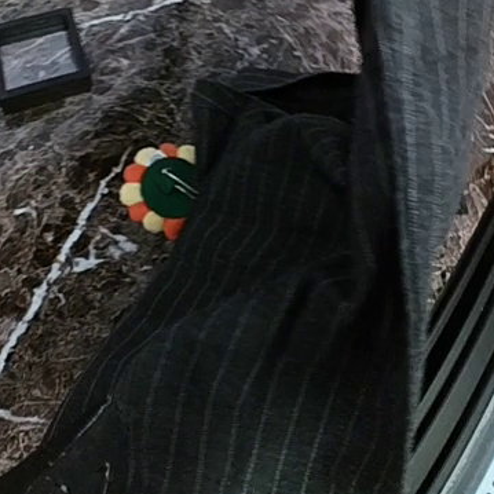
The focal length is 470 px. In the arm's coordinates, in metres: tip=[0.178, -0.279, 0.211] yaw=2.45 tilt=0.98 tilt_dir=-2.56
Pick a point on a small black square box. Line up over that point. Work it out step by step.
Small black square box: at (36, 52)
Going straight down, the gripper lands at: (182, 418)
Error right in the picture ≈ -0.140 m
Error up in the picture ≈ 0.237 m
Picture right, in the arm's axes = (cos(yaw), sin(yaw)) = (cos(2.45), sin(2.45)) = (-0.770, 0.638)
Picture up, in the arm's axes = (-sin(yaw), cos(yaw)) = (-0.638, -0.770)
Move = error right × picture right + error up × picture up = -0.140 × (-0.770, 0.638) + 0.237 × (-0.638, -0.770) = (-0.043, -0.272) m
New position = tip + move = (0.178, -0.279) + (-0.043, -0.272) = (0.135, -0.551) m
Distance to move = √((-0.043)² + (-0.272)²) = 0.275 m
Lined up before moving (within 0.02 m)? 0.275 ≥ 0.02, so no
